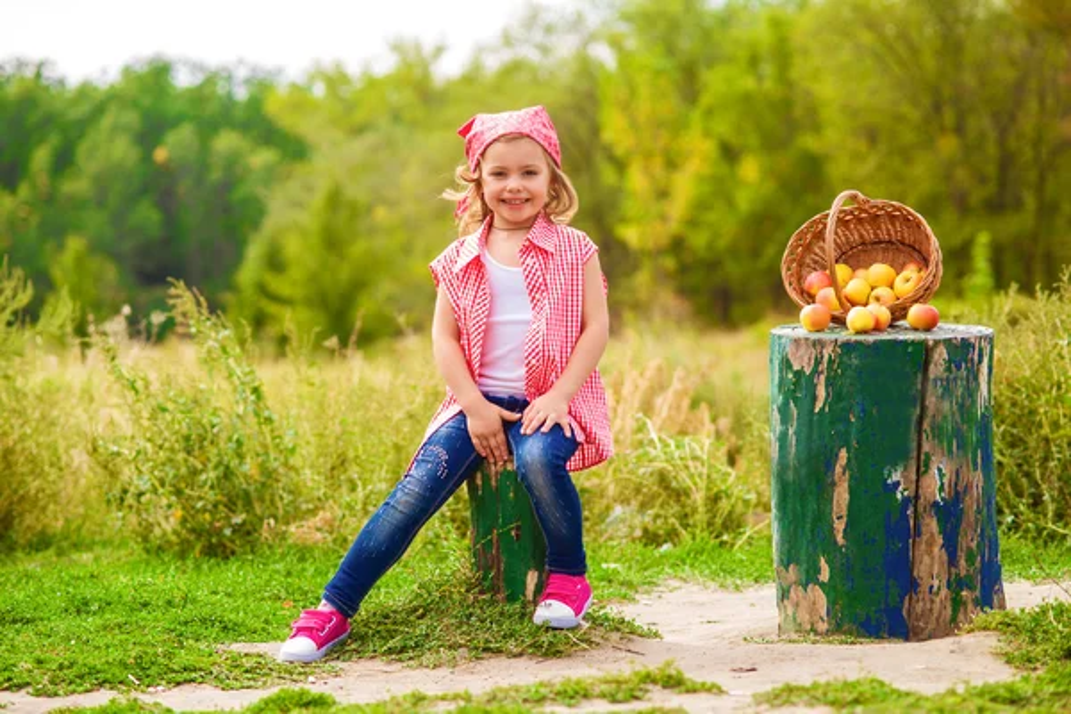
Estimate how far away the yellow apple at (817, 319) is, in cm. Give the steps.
Opposite edges: (799, 317), (832, 317)
Physical size ≈ 11.6 cm
Size in pixels = 832 − 799 = 33 px
Focal length ≈ 1330 px
Distance from the camera = focal length × physical size / size in pixels = 1330 × 11.6 / 33 = 467.5 cm
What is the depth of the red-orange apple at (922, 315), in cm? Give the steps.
Opposite edges: (905, 317), (939, 317)
Physical size ≈ 11.9 cm
Size in pixels = 939 − 905 = 34 px
Distance from the camera = focal length × physical size / size in pixels = 1330 × 11.9 / 34 = 465.5 cm
